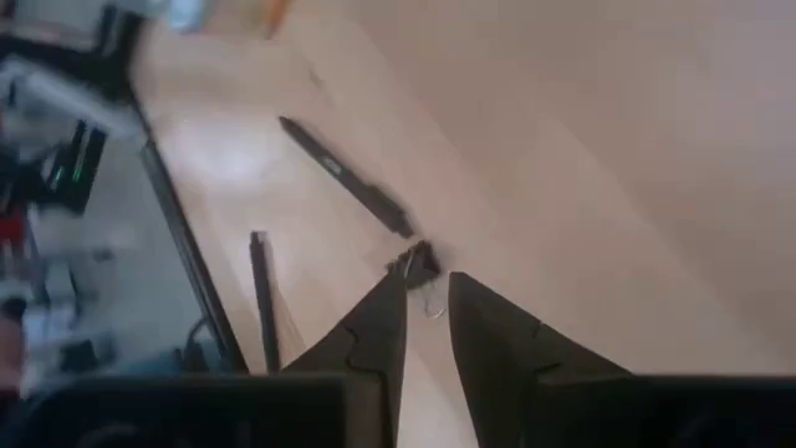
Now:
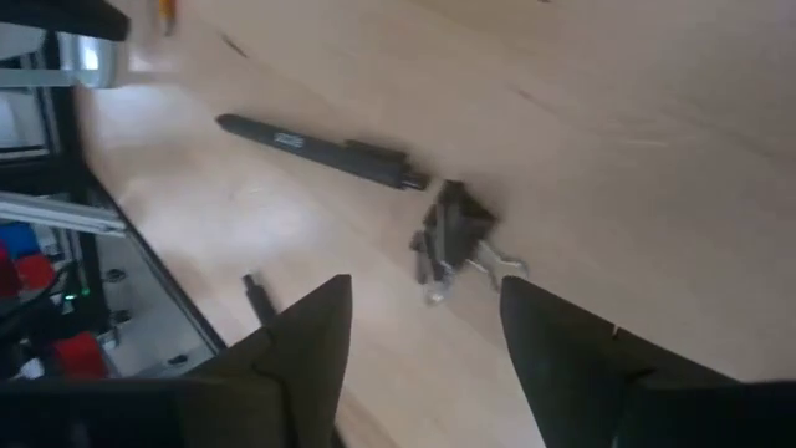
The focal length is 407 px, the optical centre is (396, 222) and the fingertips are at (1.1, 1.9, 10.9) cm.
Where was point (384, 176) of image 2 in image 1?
[386, 218]
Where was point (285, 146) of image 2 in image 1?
[327, 167]
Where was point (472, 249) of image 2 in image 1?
[421, 284]
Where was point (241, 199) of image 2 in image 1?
[271, 177]
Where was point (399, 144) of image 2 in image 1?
[403, 204]
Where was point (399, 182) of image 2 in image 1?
[394, 228]
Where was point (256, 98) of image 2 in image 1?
[314, 117]
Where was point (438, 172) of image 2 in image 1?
[419, 232]
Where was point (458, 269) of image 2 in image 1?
[408, 292]
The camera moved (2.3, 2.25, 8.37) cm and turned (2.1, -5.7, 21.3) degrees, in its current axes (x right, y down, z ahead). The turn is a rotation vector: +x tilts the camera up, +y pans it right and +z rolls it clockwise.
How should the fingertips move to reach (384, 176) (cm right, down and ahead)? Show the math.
Same point in image 1: (386, 218)
Lens distortion: small
With the camera's turn undone = (386, 218) rotated by (-2.1, 5.7, -21.3) degrees = (428, 229)
Parallax in y = 229 - 176 = 53 px
Pixels from centre = 229 - 222 = 7 px
Depth = (focal length · move down - pixels from centre · move ahead) / parallax = (407 · 2.25 - 7 · 8.37) / 53 = (915.75 - 58.59) / 53 = 857.16 / 53 = 16.2 cm
Right of the camera = (x - centre x) · depth / focal length = (384 - 396) · 16.2 / 407 = -0.5 cm
Down from the camera = (y - centre y) · depth / focal length = (176 - 222) · 16.2 / 407 = -1.8 cm
Offset = (right, down, depth) - fingertips = (-0.5, -1.8, 16.2) - (1.1, 1.9, 10.9) = (-1.6, -3.7, 5.3) cm
Is that point where the fingertips would close? no
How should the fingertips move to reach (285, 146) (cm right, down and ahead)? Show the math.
Same point in image 1: (327, 167)
Lens distortion: small
With the camera's turn undone = (327, 167) rotated by (-2.1, 5.7, -21.3) degrees = (355, 203)
Parallax in x = 355 - 285 = 70 px
Pixels from centre = 355 - 396 = -41 px
Depth = (focal length · move right - pixels from centre · move ahead) / parallax = (407 · 2.3 - (-41) · 8.37) / 70 = (936.1 - (-343.17)) / 70 = 1279.27 / 70 = 18.3 cm
Right of the camera = (x - centre x) · depth / focal length = (285 - 396) · 18.3 / 407 = -5.0 cm
Down from the camera = (y - centre y) · depth / focal length = (146 - 222) · 18.3 / 407 = -3.4 cm
Offset = (right, down, depth) - fingertips = (-5.0, -3.4, 18.3) - (1.1, 1.9, 10.9) = (-6.1, -5.3, 7.4) cm
Is that point where the fingertips would close? no
